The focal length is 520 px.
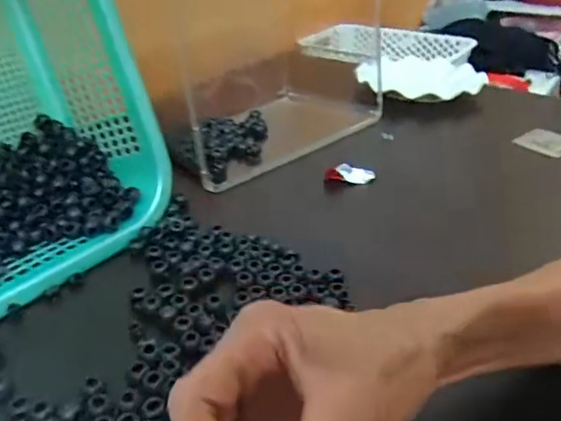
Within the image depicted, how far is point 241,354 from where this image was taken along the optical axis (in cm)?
20.9

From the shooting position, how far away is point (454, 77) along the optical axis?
830 mm

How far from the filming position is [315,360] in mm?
213

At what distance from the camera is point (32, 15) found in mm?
456

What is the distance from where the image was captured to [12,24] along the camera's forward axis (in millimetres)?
464

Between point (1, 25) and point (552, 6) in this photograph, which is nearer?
point (1, 25)

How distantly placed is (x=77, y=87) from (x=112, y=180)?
9.2 centimetres

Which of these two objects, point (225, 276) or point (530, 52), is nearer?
point (225, 276)

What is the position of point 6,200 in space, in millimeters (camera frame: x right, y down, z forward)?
(-236, -8, 441)

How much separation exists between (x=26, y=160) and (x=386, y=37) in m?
0.88

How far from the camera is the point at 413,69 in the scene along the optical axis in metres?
0.88

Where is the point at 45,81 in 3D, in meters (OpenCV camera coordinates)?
(-0.222, -0.122, 0.484)

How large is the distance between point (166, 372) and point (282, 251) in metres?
0.15

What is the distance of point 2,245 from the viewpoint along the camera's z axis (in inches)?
16.32

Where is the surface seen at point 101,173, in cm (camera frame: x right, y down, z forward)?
(-16.8, -3.5, 48.4)

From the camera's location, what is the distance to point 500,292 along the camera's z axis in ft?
0.89

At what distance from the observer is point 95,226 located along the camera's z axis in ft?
1.45

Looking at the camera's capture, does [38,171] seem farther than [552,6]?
No

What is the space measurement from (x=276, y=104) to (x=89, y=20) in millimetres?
337

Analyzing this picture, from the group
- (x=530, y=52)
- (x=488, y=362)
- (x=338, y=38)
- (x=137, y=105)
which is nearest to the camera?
(x=488, y=362)

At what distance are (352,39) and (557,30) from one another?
79.5 centimetres

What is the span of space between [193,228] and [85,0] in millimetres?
213

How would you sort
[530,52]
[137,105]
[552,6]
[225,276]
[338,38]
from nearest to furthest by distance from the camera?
[225,276] < [137,105] < [338,38] < [530,52] < [552,6]
